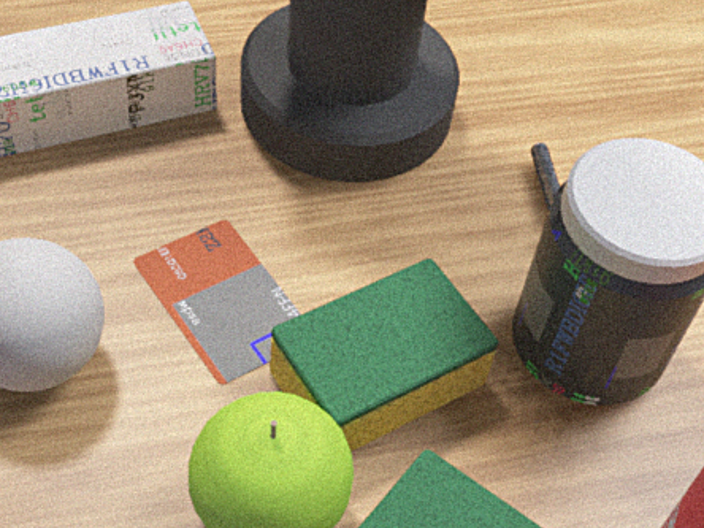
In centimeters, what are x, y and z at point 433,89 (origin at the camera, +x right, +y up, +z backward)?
(4.3, 9.2, -60.5)

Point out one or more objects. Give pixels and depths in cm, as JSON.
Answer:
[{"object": "jar", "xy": [622, 270], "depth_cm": 45.5}, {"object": "box", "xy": [15, 92], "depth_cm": 57.2}, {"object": "sponge", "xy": [384, 352], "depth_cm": 49.6}, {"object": "ball", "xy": [24, 314], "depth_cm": 46.3}]

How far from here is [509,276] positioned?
575mm

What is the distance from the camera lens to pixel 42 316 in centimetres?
46.5

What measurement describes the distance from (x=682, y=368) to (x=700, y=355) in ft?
0.043

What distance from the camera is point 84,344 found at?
0.482 metres

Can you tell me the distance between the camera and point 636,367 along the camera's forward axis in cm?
50.0

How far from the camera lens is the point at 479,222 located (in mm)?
596

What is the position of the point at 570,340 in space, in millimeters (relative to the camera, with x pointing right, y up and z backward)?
(96, -33, -496)

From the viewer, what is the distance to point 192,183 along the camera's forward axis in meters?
0.596

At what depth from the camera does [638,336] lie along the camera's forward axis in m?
0.480

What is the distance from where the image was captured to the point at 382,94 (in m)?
0.591
